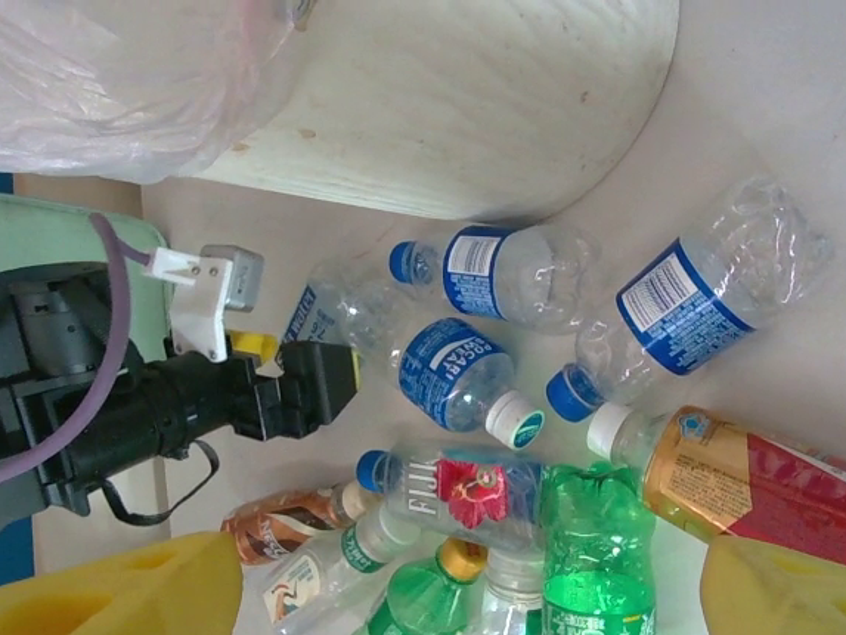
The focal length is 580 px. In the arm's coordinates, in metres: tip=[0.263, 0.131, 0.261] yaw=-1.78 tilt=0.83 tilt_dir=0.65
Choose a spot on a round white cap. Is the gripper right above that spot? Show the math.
Round white cap: pixel (609, 417)
Spot straight below the gripper: (768, 446)
Gap right in the picture ~ -0.080 m
Gap up in the picture ~ 0.009 m
Picture right, in the arm's axes = (cos(yaw), sin(yaw)) = (cos(-1.78), sin(-1.78)) = (-0.208, -0.978)
Picture up, in the arm's axes = (-sin(yaw), cos(yaw)) = (0.978, -0.208)
Move = gap right * picture right + gap up * picture up = -0.080 * (-0.208, -0.978) + 0.009 * (0.978, -0.208) = (0.025, 0.076) m
Target = tip + move = (0.263, 0.131) + (0.025, 0.076) = (0.288, 0.207) m
Distance to move = sqrt(0.025**2 + 0.076**2) = 0.080 m
Lined up (within 0.02 m)? 0.080 >= 0.02, so no
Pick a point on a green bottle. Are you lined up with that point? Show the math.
Green bottle: pixel (600, 631)
Spot straight below the gripper: (768, 446)
Gap right in the picture ~ -0.076 m
Gap up in the picture ~ -0.097 m
Picture right, in the arm's axes = (cos(yaw), sin(yaw)) = (cos(-1.78), sin(-1.78)) = (-0.208, -0.978)
Picture up, in the arm's axes = (-sin(yaw), cos(yaw)) = (0.978, -0.208)
Move = gap right * picture right + gap up * picture up = -0.076 * (-0.208, -0.978) + (-0.097) * (0.978, -0.208) = (-0.079, 0.095) m
Target = tip + move = (0.263, 0.131) + (-0.079, 0.095) = (0.184, 0.226) m
Distance to move = sqrt((-0.079)**2 + 0.095**2) = 0.124 m
Lined up (within 0.02 m)? 0.124 >= 0.02, so no
